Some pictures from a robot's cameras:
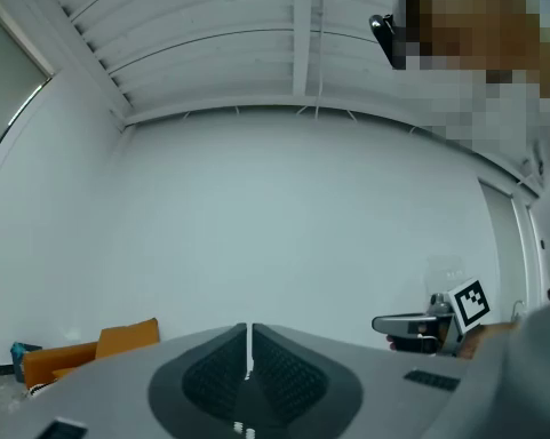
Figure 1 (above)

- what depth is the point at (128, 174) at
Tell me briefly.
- Roughly 1.34 m from the viewpoint.
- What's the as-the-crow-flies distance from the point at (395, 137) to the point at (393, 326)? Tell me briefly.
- Close to 1.88 m.
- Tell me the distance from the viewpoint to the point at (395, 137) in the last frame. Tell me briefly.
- 1.50 m from the camera.
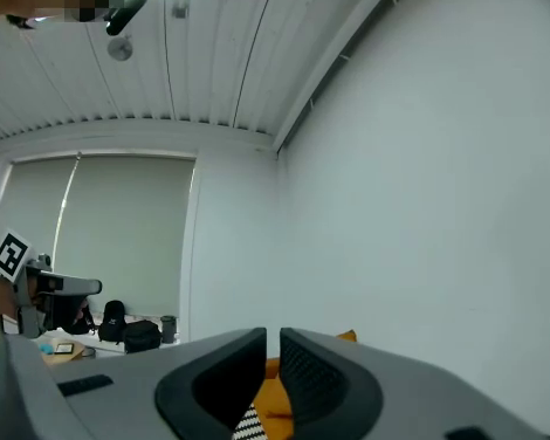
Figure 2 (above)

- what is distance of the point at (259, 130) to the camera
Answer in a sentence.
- The camera is 2.27 m from the point at (259, 130).
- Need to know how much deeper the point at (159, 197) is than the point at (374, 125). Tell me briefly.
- Estimated 0.98 m.
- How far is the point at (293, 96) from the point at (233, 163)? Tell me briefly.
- approx 1.02 m
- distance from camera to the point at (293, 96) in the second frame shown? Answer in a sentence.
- I'd say 1.73 m.
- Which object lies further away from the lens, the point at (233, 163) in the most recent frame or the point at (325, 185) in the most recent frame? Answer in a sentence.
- That's the point at (233, 163) in the most recent frame.
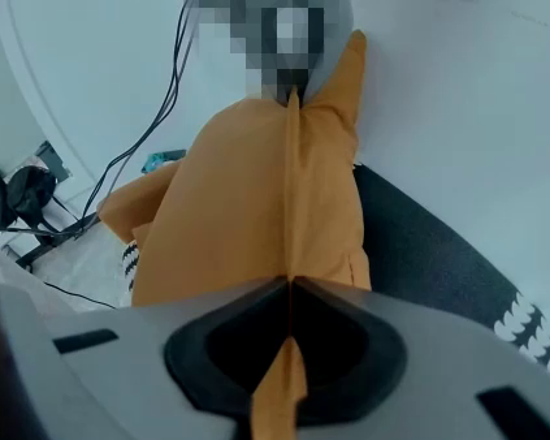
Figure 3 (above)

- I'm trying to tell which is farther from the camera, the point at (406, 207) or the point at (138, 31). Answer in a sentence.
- The more distant is the point at (138, 31).
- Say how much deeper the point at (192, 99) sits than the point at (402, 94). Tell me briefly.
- Roughly 0.76 m.
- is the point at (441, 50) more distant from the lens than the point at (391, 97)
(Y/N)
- N
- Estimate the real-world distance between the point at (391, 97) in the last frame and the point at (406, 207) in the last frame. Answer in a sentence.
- The distance is about 0.18 m.
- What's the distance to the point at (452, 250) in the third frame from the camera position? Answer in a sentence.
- It's about 0.24 m away.
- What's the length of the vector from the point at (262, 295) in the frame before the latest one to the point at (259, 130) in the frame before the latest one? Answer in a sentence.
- They're about 2.04 m apart.
